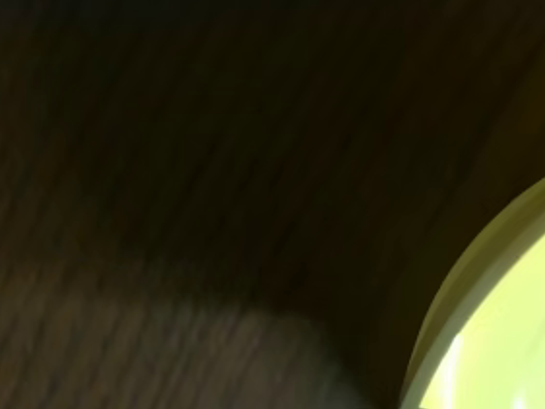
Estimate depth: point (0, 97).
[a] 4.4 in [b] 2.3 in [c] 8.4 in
a

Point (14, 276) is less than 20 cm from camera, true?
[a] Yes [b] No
a

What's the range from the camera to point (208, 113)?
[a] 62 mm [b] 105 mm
b

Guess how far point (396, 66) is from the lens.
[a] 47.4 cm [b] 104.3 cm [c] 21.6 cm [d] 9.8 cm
d

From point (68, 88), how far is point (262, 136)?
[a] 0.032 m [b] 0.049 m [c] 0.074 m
a

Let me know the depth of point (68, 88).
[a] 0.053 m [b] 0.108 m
b

